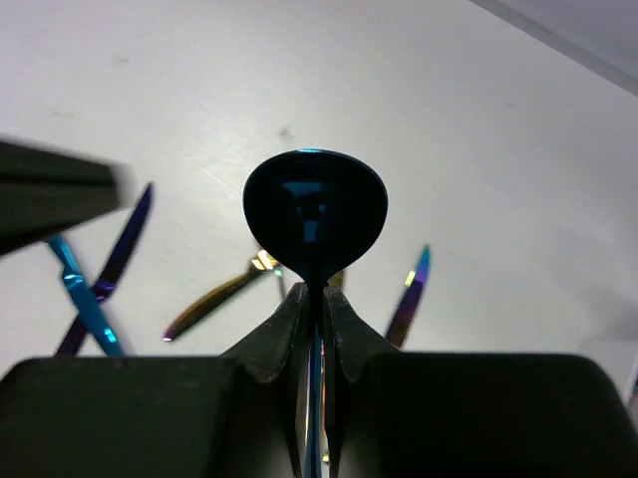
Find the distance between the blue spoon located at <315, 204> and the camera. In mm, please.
132 mm.
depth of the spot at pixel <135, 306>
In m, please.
0.359 m.
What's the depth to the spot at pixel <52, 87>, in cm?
40.3 cm.
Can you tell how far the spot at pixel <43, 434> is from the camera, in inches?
1.2 in.
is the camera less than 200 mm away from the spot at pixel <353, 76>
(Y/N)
N.
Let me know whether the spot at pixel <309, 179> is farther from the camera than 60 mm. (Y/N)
Y.
